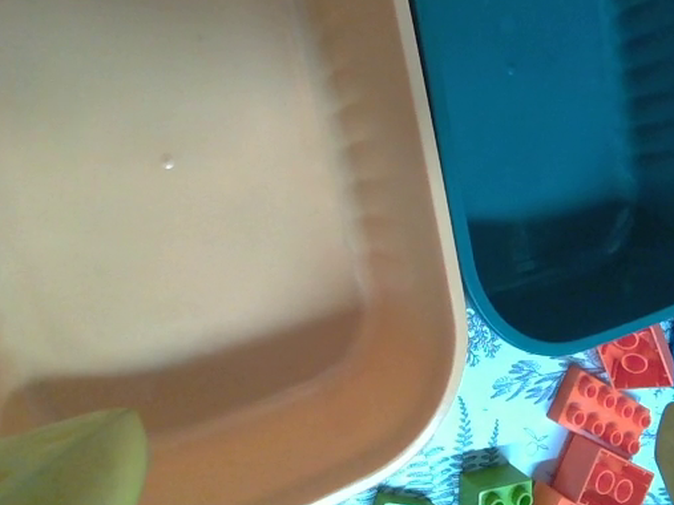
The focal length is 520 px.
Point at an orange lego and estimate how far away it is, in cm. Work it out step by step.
Position in the image: (590, 407)
Endpoints: (591, 434), (613, 389)
Size in the image = √((613 − 591)² + (434 − 389)²) = 50 px
Real size ≈ 2.9 cm
Depth = focal length × real size ÷ size in the image = 520 × 2.9 ÷ 50 = 30.2 cm
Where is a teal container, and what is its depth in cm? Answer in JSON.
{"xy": [581, 44], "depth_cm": 27.5}
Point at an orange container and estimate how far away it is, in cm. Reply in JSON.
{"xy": [209, 241], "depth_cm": 20.7}
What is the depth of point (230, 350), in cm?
21.2
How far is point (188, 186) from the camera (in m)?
0.202
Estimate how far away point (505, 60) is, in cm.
25.8
